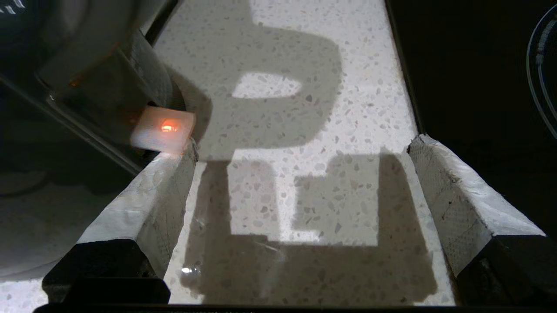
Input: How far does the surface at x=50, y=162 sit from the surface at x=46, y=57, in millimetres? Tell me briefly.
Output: approx 36 millimeters
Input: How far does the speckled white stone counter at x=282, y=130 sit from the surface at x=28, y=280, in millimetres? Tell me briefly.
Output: approx 131 millimeters
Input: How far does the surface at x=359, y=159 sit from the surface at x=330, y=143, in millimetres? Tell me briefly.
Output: approx 16 millimeters
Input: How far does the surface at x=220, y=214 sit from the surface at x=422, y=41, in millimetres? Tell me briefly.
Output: approx 149 millimeters
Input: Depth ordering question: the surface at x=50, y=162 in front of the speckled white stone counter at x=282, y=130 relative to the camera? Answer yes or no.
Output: yes
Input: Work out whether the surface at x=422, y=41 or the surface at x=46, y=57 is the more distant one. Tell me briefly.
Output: I'd go with the surface at x=422, y=41.
